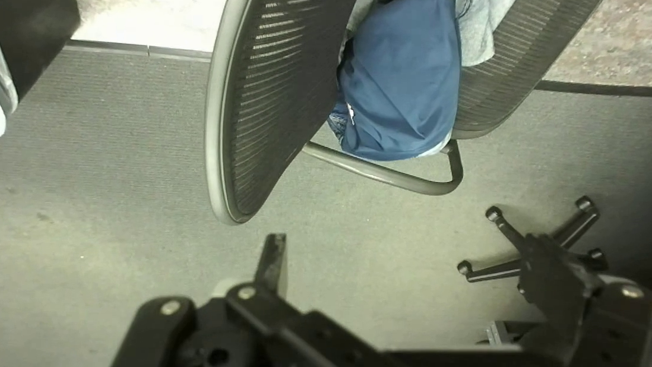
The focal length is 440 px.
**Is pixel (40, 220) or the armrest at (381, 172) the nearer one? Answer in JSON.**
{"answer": "armrest at (381, 172)"}

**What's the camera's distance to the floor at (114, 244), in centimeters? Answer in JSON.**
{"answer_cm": 198.2}

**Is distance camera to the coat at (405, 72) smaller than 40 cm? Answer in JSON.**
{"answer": false}

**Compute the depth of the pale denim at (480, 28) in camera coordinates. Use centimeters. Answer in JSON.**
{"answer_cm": 80.7}

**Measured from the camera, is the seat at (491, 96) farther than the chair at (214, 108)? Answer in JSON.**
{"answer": true}

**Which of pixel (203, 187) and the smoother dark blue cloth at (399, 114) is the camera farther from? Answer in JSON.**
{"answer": "pixel (203, 187)"}

